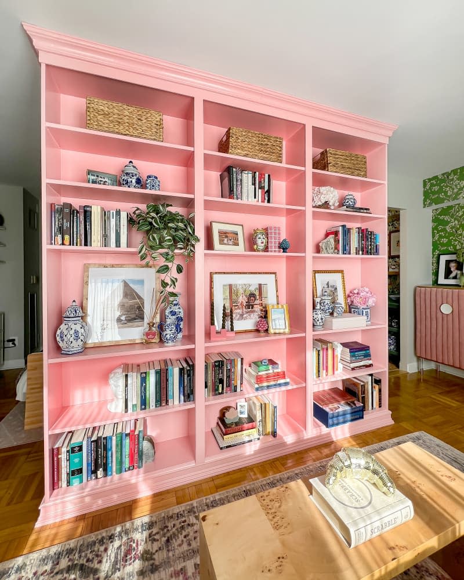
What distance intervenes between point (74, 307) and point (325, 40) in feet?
6.75

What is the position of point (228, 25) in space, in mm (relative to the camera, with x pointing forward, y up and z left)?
(1381, 1355, 16)

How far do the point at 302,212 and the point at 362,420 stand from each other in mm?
1816

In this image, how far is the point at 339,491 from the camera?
110 cm

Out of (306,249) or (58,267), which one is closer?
(58,267)

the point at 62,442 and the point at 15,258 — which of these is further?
the point at 15,258

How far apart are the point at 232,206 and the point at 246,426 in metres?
1.61

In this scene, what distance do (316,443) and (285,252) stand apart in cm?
151

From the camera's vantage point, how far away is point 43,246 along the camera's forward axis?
1448 mm

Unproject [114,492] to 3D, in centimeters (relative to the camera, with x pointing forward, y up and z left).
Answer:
(160, -120, 70)

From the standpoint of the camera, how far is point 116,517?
1.51m

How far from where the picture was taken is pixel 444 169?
331 centimetres

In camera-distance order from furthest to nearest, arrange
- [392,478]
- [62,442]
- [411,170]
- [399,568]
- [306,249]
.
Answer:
[411,170] → [306,249] → [62,442] → [392,478] → [399,568]

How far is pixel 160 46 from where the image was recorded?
1.52 meters

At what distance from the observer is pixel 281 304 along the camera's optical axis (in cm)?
219

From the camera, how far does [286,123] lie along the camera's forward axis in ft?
6.65

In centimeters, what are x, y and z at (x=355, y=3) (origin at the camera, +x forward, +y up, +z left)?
(128, 136, -58)

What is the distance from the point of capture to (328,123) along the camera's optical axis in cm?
211

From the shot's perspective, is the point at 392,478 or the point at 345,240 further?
the point at 345,240

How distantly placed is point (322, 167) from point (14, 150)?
3.02 meters

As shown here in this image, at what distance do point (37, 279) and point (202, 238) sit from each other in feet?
13.4

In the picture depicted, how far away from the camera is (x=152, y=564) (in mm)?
1258

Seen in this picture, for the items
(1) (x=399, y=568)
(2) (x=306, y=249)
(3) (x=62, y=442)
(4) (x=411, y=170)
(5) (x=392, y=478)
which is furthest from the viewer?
(4) (x=411, y=170)
